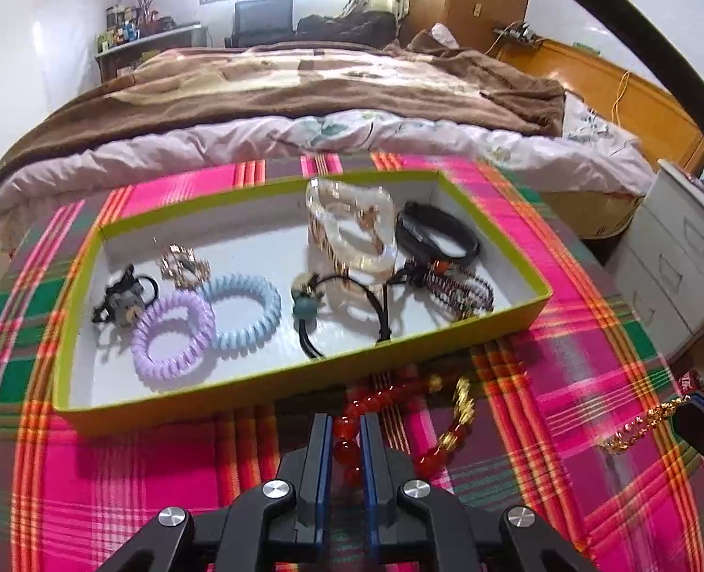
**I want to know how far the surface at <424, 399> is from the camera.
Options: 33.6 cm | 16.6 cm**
16.6 cm

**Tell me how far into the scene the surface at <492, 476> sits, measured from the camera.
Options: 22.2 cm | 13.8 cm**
13.8 cm

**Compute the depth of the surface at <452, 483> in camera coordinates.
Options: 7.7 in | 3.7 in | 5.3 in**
5.3 in

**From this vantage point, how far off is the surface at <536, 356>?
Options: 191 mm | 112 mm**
191 mm

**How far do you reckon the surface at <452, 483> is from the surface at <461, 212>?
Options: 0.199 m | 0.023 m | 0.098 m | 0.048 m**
0.199 m

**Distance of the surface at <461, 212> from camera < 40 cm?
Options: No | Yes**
Yes

